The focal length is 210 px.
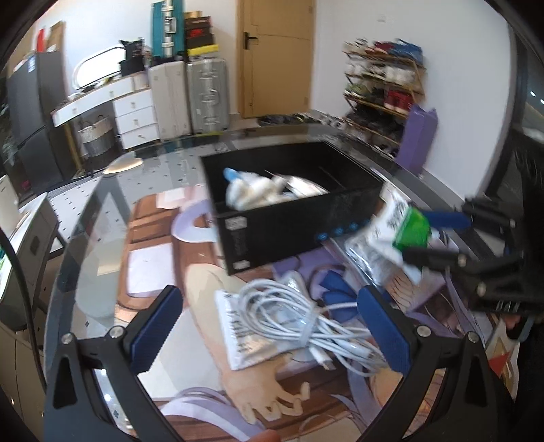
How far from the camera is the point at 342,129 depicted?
176.0cm

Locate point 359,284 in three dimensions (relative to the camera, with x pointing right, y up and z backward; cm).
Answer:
(8.9, -5.8, -18.9)

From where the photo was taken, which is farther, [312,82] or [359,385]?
[312,82]

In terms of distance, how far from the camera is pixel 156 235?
22.9cm

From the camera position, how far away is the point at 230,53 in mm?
1582

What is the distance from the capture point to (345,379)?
0.12 m

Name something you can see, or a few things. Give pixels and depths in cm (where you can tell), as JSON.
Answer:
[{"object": "coiled white cable", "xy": [299, 318]}, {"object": "flat white packet", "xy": [238, 332], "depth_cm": 15.3}]

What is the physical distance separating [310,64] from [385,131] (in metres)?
1.46

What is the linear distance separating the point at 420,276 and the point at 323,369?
0.10 metres

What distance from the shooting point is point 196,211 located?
0.26m

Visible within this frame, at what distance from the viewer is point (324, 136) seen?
52.2 cm

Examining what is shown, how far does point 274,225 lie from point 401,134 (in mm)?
1571

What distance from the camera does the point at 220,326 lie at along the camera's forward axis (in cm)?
15.5

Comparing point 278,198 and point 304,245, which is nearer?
point 278,198

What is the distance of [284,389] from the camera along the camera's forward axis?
0.12 m

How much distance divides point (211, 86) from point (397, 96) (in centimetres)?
143.6

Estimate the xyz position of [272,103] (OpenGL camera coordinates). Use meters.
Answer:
(0.022, 1.454, -2.178)
